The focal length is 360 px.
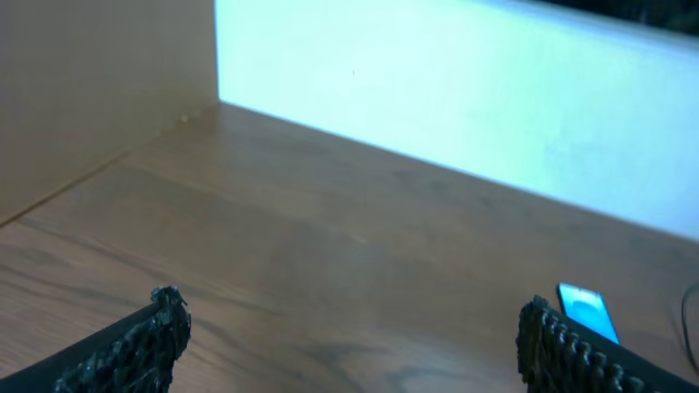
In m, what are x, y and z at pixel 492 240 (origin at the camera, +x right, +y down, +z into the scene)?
(0.269, 0.085, 0.681)

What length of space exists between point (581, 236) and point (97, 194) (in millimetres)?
931

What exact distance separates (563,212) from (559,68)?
31.6cm

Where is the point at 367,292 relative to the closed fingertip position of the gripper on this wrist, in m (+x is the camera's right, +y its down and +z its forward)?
(0.024, 0.109, 0.438)

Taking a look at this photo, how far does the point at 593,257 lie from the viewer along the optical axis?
69.2 centimetres

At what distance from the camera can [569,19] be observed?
0.66m

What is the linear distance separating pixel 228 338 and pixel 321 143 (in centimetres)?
52.7

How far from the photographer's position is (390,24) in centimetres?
74.1

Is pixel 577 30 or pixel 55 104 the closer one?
pixel 55 104

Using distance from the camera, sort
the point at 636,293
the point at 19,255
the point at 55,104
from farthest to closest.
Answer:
the point at 636,293
the point at 55,104
the point at 19,255

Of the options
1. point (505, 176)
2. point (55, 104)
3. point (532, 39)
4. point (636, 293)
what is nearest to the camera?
point (55, 104)

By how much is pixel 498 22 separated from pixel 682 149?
46.7cm

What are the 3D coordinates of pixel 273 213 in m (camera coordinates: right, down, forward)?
(-0.141, 0.030, 0.635)

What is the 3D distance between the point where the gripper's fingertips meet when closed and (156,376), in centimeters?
4.9

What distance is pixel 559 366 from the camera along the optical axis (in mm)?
79

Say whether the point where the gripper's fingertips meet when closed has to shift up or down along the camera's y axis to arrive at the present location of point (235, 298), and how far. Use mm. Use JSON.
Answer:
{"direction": "down", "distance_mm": 106}

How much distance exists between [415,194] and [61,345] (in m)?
0.61

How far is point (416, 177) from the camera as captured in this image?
2.677ft

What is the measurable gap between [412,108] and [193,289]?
59.5cm

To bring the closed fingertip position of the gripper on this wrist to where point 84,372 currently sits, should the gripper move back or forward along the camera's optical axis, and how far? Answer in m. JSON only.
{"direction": "back", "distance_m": 0.030}

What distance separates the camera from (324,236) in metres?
0.61

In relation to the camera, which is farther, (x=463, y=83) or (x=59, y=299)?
(x=463, y=83)

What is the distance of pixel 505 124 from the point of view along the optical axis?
792 mm

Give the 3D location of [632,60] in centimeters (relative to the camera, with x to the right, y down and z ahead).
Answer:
(53.3, -25.9, 66.7)

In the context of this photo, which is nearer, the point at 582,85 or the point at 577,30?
the point at 577,30

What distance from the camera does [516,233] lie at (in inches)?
28.08

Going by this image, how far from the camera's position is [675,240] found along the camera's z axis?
78.9 centimetres
